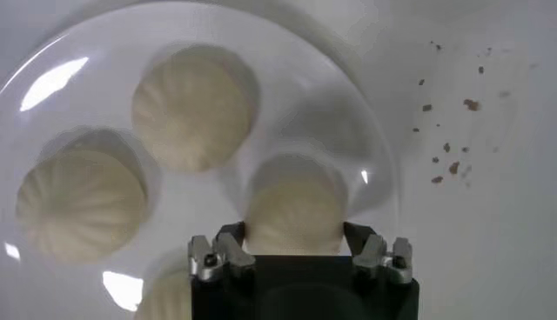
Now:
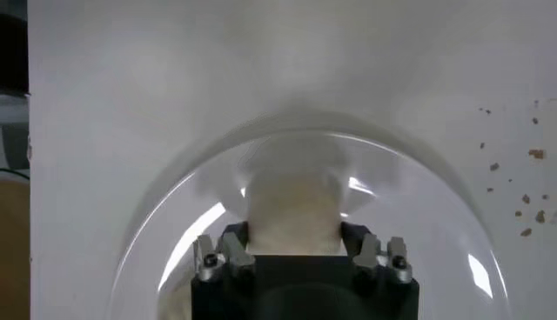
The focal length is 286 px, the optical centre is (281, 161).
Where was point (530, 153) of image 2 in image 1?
[465, 102]
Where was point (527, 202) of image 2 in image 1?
[447, 150]
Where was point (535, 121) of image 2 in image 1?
[481, 70]
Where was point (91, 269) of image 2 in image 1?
out of view
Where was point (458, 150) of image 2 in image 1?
[395, 82]
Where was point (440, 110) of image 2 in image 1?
[388, 33]
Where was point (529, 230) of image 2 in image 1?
[440, 178]
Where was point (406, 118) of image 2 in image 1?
[349, 33]
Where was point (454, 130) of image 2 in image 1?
[397, 58]
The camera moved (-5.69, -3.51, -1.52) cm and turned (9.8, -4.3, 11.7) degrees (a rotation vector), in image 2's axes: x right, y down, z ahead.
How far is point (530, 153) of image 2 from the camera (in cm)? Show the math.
Same point in image 1: (465, 102)
Lens distortion: small
With the camera's turn undone = (465, 102) rotated by (-9.8, 4.3, -11.7) degrees = (479, 111)
Parallax in x = 479 - 530 = -51 px
Pixels from centre = 479 - 281 = 198 px
Depth = (focal length * move right - pixels from centre * move ahead) / parallax = (286 * (-5.69) - 198 * (-1.52)) / (-51) = (-1627.34 - (-300.96)) / (-51) = -1326.38 / (-51) = 26.0 cm
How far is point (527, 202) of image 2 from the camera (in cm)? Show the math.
Same point in image 1: (447, 150)
Lens distortion: small
With the camera's turn undone = (447, 150) rotated by (-9.8, 4.3, -11.7) degrees = (476, 162)
Parallax in x = 476 - 527 = -51 px
Pixels from centre = 476 - 281 = 195 px
Depth = (focal length * move right - pixels from centre * move ahead) / parallax = (286 * (-5.69) - 195 * (-1.52)) / (-51) = (-1627.34 - (-296.4)) / (-51) = -1330.94 / (-51) = 26.1 cm
